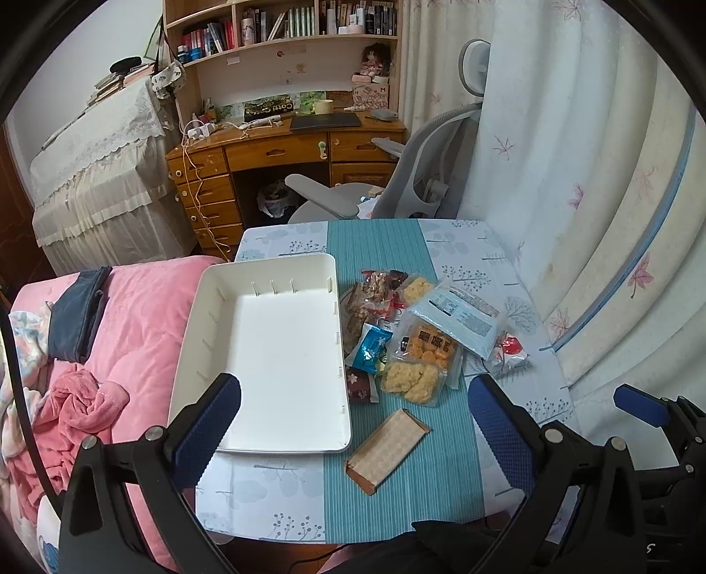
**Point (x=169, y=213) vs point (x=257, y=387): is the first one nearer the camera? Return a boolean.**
false

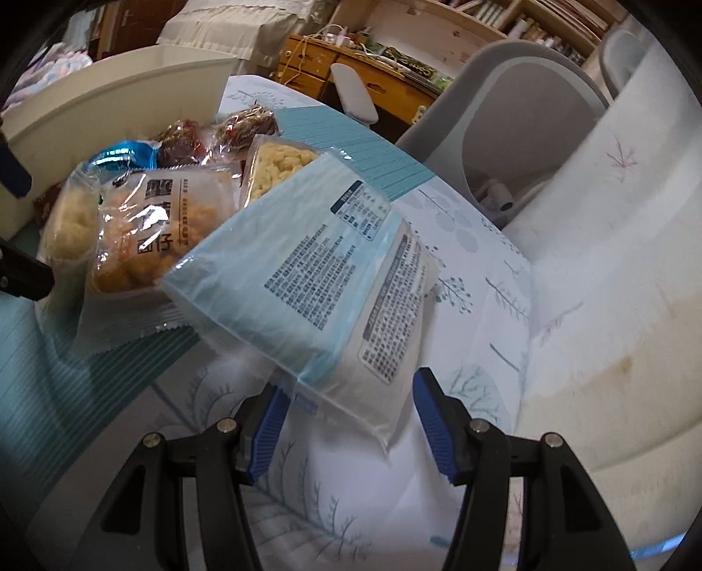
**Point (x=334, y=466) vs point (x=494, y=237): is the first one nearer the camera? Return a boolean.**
true

